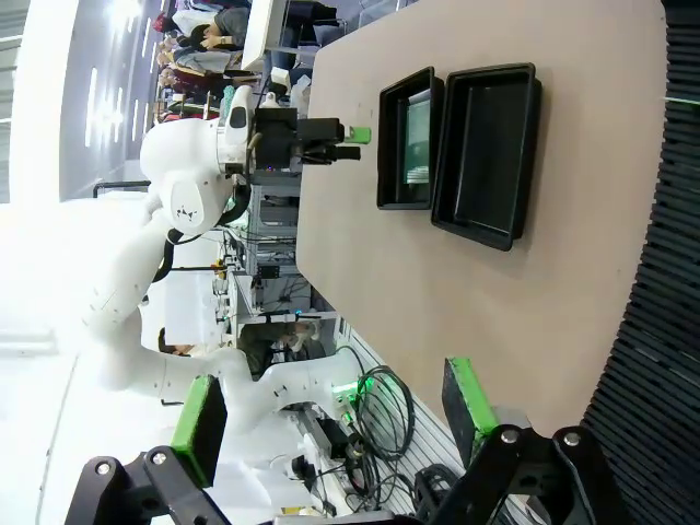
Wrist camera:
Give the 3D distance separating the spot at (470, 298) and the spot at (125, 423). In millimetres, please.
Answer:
That's roughly 3554 millimetres.
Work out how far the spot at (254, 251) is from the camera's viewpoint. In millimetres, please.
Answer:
Close to 2527 millimetres.
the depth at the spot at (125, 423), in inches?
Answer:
It's about 116.8 inches away.
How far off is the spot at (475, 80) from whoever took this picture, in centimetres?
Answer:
About 40.4 centimetres from the camera.
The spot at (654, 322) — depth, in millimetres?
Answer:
Maybe 234 millimetres.
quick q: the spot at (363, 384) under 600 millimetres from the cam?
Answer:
nope
